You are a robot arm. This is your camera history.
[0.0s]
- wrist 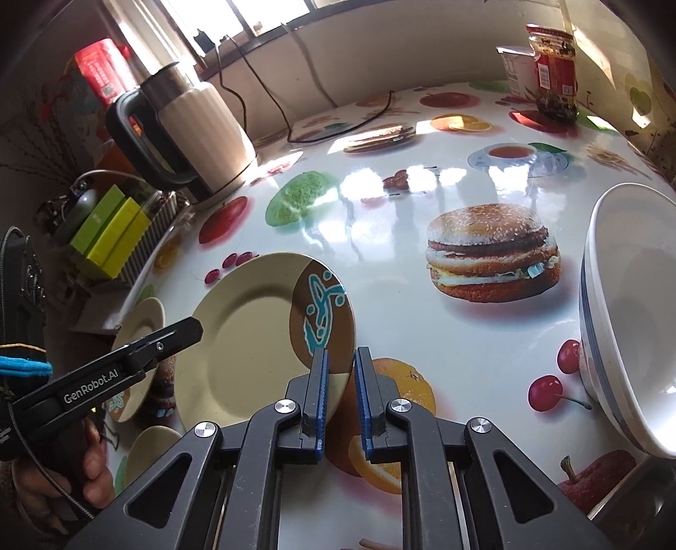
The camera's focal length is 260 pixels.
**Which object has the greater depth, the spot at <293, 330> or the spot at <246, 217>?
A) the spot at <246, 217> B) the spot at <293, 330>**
A

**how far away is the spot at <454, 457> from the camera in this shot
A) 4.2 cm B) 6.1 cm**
B

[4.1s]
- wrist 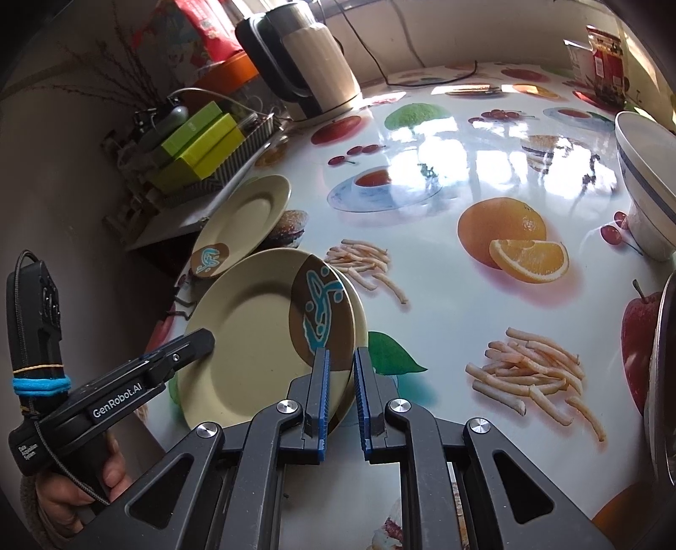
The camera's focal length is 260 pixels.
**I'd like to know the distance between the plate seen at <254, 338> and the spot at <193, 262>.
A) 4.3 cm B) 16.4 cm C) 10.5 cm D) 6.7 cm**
B

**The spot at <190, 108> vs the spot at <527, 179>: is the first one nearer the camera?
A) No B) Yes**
A

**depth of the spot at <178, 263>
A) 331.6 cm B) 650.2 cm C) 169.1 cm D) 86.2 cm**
D

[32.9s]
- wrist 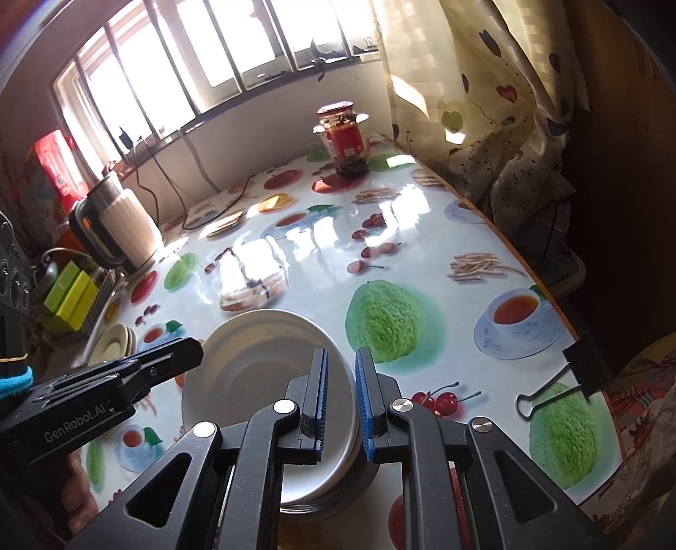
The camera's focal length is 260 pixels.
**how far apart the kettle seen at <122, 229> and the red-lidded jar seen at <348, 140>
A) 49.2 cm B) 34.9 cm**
A

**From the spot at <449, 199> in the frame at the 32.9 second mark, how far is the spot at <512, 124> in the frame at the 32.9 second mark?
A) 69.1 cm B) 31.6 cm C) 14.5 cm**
B

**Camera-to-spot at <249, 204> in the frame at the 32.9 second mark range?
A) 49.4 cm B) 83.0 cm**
A

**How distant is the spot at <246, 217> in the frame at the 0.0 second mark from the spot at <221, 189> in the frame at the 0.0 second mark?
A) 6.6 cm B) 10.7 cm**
B

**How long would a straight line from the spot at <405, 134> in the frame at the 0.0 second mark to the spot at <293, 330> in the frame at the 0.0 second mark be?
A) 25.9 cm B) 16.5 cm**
A

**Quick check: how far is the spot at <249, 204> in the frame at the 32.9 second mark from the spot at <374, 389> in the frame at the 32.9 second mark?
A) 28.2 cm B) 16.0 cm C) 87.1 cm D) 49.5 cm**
D

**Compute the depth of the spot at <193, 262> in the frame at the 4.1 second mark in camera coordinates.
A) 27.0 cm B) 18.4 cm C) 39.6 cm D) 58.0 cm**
A

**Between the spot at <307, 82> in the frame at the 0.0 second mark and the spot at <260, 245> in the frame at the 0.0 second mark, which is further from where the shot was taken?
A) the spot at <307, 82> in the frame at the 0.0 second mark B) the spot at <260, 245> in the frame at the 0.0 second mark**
A

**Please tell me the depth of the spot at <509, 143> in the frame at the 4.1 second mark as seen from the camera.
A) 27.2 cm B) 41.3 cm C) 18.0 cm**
C

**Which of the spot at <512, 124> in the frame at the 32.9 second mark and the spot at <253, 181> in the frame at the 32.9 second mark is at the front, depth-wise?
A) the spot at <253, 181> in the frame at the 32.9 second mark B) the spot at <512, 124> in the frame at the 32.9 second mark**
B

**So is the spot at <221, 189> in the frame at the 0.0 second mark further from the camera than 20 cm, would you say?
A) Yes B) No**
A

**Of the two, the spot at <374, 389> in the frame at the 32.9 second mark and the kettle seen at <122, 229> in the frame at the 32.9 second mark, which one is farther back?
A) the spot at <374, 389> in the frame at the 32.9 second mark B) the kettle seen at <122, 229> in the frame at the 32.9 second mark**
B

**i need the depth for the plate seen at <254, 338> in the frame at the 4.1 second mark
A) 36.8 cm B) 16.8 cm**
B

